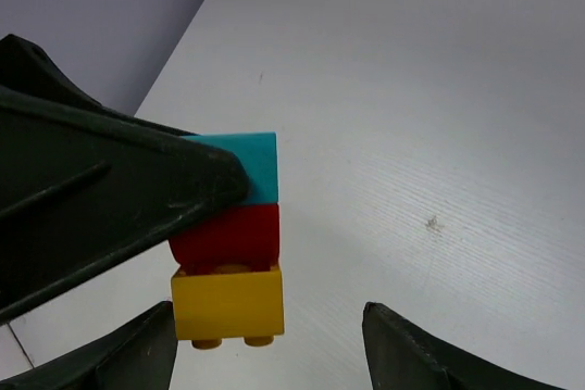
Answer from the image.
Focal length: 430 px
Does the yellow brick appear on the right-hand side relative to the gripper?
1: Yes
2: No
2
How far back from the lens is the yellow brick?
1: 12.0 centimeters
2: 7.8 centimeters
1
